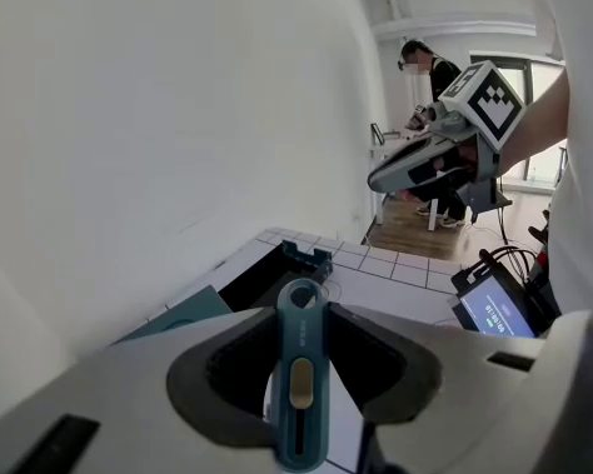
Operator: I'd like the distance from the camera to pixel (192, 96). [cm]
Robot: around 32.2 cm
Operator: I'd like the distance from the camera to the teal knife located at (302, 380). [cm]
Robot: around 8.3 cm
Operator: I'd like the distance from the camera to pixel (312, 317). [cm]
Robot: around 10.0 cm
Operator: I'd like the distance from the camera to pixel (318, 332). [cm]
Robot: around 9.5 cm
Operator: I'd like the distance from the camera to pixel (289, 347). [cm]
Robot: around 9.3 cm
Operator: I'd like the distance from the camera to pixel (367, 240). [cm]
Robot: around 154.5 cm
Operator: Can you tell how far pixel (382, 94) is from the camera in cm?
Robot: around 161.7 cm
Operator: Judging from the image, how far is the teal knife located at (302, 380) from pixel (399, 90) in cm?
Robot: around 269.2 cm
